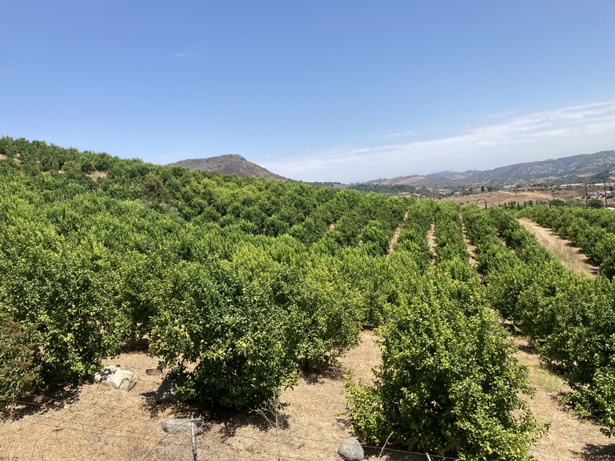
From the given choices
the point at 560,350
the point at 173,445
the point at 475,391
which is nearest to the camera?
the point at 475,391

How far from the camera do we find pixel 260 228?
62.8 m

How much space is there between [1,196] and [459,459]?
5761cm

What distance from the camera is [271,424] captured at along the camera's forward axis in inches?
545

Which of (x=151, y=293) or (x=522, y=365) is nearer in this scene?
(x=522, y=365)

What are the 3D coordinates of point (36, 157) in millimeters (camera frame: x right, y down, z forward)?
(-55658, -14901, 70125)

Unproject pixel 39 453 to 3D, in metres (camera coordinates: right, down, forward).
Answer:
(-8.94, 7.45, 11.40)

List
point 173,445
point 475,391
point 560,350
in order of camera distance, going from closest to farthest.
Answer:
1. point 475,391
2. point 173,445
3. point 560,350

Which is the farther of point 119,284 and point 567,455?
point 119,284

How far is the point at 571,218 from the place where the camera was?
206 feet

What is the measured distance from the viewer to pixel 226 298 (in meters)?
13.9

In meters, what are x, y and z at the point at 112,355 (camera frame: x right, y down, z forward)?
(-8.76, 5.62, 15.34)

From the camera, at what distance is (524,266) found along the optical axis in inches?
1532

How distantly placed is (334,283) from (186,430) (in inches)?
503

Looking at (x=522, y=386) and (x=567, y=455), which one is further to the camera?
(x=567, y=455)

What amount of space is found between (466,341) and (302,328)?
7.93 m

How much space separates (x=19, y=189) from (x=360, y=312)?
55159 mm

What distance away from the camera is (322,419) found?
15.6 metres

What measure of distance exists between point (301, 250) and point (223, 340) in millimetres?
34741

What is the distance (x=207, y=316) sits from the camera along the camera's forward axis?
13242mm

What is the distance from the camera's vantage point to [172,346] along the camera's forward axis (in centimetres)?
1332

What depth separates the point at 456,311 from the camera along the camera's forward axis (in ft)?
47.5

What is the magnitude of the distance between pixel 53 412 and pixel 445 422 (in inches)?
582
